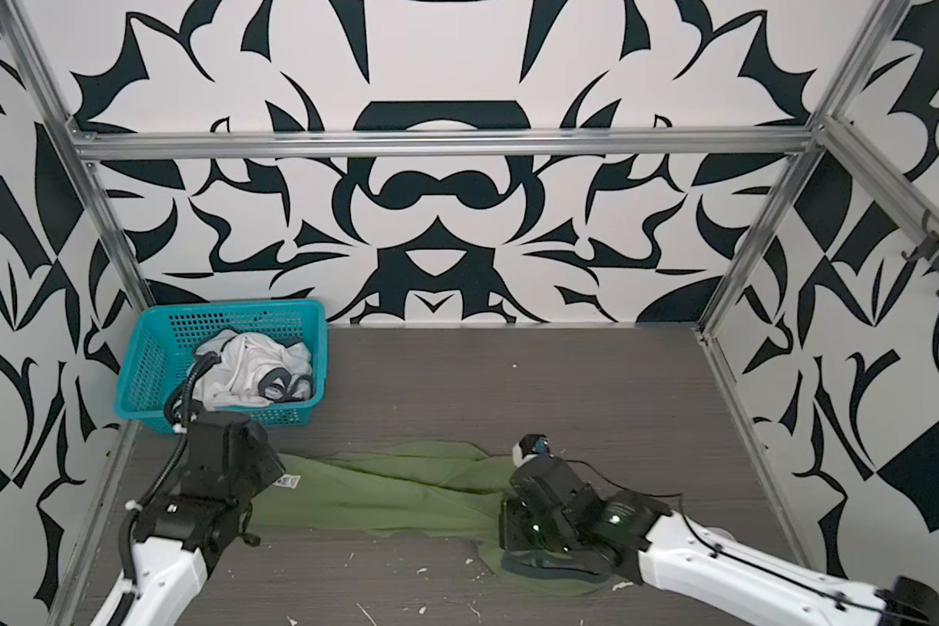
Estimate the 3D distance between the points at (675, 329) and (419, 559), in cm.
76.7
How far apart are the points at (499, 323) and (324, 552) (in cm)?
63.2
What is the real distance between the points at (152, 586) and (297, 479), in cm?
39.4
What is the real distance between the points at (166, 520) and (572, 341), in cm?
91.3
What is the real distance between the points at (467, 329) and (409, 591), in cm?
59.7
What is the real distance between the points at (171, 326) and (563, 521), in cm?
86.1
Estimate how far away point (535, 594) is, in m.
0.874
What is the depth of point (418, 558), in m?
0.911
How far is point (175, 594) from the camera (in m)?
0.505
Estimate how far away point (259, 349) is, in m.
1.018
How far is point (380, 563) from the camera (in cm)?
91.3
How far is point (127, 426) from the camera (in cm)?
114.0
